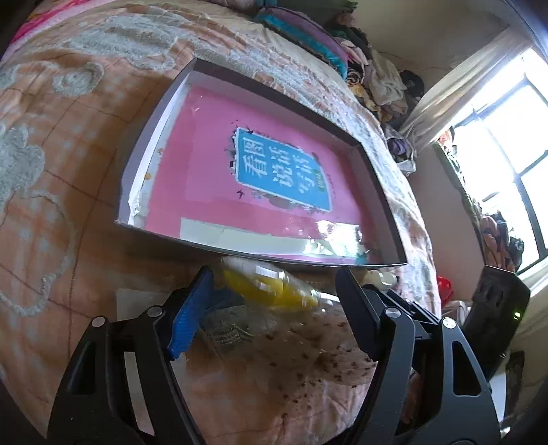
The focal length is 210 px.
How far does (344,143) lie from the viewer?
33.2cm

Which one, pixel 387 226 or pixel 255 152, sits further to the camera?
pixel 387 226

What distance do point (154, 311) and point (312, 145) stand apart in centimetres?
28.5

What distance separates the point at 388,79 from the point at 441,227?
1264mm

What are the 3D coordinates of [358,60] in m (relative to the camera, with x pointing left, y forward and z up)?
(-0.639, 1.158, 1.182)

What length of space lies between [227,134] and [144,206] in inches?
4.68

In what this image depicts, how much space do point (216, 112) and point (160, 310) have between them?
210 millimetres

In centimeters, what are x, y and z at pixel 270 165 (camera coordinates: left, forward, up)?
(0.4, 21.3, 5.4)

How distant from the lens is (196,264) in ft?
0.430

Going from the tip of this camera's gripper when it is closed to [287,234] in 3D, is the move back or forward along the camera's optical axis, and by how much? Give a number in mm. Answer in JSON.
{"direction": "forward", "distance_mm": 57}

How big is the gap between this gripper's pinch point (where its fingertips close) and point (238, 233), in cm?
4.5

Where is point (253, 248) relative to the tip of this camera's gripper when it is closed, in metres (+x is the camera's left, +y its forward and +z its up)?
(0.015, 0.030, 0.011)

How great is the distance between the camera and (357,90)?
133.3cm

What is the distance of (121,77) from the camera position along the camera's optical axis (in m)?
0.150

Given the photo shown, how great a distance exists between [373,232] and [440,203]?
63.18 inches

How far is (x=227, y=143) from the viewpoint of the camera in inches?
7.78

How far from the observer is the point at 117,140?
0.426ft

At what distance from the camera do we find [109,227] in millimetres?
105

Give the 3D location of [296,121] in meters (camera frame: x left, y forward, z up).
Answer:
(-0.034, 0.286, 0.141)

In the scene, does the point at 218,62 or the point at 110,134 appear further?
the point at 218,62

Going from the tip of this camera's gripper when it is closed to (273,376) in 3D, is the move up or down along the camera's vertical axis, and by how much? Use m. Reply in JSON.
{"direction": "down", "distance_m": 0.083}

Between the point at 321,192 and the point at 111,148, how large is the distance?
0.729 ft

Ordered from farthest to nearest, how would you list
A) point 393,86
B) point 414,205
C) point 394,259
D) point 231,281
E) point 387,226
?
1. point 393,86
2. point 414,205
3. point 387,226
4. point 394,259
5. point 231,281

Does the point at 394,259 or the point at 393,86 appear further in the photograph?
the point at 393,86

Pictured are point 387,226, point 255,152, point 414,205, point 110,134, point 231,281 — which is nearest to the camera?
point 231,281

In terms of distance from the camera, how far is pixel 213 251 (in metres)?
0.106

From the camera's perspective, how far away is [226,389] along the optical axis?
104mm
